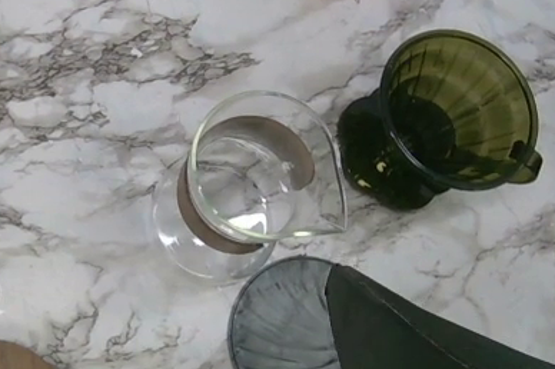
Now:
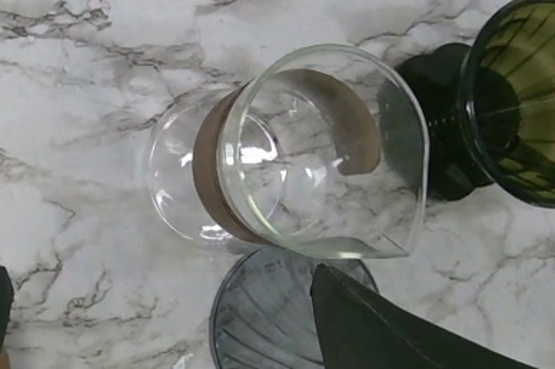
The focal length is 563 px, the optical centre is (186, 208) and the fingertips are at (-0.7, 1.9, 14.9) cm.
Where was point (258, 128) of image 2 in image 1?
[239, 178]
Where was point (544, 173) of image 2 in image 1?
[476, 167]
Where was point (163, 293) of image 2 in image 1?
[184, 323]
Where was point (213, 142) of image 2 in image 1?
[184, 178]
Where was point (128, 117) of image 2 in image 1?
[133, 188]
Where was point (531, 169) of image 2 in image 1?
[467, 166]
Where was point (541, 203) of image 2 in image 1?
[471, 188]
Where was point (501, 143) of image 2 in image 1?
[443, 153]
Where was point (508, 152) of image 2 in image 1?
[449, 158]
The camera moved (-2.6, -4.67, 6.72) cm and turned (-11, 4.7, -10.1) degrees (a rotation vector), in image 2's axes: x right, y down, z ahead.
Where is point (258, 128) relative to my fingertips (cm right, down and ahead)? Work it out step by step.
In image 1: (239, 178)
Lens distortion: small
Corrected for the turn = (239, 178) rotated by (11, -4.7, 10.1) degrees = (208, 74)
Disparity in y = 74 - 128 = -54 px
Pixels from centre = 74 - 208 = -134 px
Depth = (focal length · move down - pixels from centre · move ahead) / disparity = (563 · (-4.67) - (-134) · 6.72) / (-54) = (-2629.21 - (-900.48)) / (-54) = -1728.73 / (-54) = 32.0 cm
Right of the camera = (x - centre x) · depth / focal length = (258 - 186) · 32.0 / 563 = 4.1 cm
Down from the camera = (y - centre y) · depth / focal length = (128 - 208) · 32.0 / 563 = -4.5 cm
From the fingertips = (right, down, depth) - fingertips = (4.1, -4.5, 32.0) - (-0.7, 1.9, 14.9) = (4.8, -6.4, 17.1) cm
Is that point where the fingertips would close? no
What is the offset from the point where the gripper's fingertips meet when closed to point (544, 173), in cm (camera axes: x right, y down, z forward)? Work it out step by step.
In image 1: (476, 167)
Lens distortion: small
Corrected for the turn = (476, 167) rotated by (11, -4.7, 10.1) degrees = (438, 107)
Disparity in x = 438 - 544 = -106 px
Pixels from centre = 438 - 186 = 252 px
Depth = (focal length · move right - pixels from centre · move ahead) / disparity = (563 · (-2.6) - 252 · 6.72) / (-106) = (-1463.8 - 1693.44) / (-106) = -3157.24 / (-106) = 29.8 cm
Right of the camera ≈ 19.2 cm
Down from the camera ≈ -1.9 cm
From the fingertips = (right, down, depth) - fingertips = (19.2, -1.9, 29.8) - (-0.7, 1.9, 14.9) = (19.9, -3.8, 14.9) cm
Is that point where the fingertips would close? no
